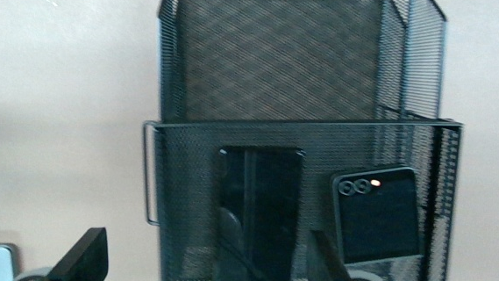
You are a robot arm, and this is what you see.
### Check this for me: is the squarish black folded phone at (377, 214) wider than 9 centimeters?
No

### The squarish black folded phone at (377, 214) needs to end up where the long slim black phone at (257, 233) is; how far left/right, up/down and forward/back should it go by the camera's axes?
10.2 centimeters left, 1.8 centimeters down and 0.6 centimeters forward

